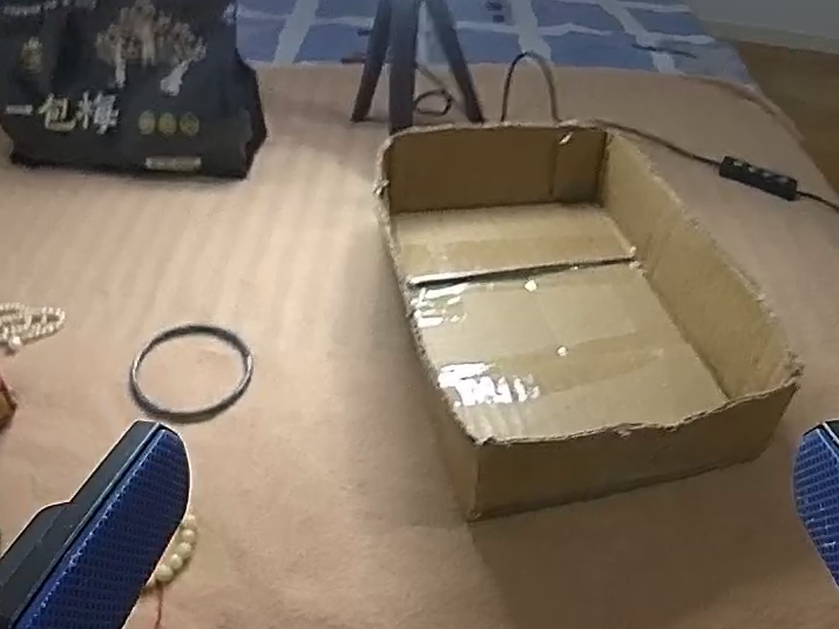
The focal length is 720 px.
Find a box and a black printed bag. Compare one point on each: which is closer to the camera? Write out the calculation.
Box: pixel (594, 345), depth ~ 40.9 cm
Black printed bag: pixel (137, 80), depth ~ 50.3 cm
Comparison: 40.9 < 50.3
Closer: box
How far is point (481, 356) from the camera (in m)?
0.395
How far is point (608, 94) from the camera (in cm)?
70.7
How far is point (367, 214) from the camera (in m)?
0.511
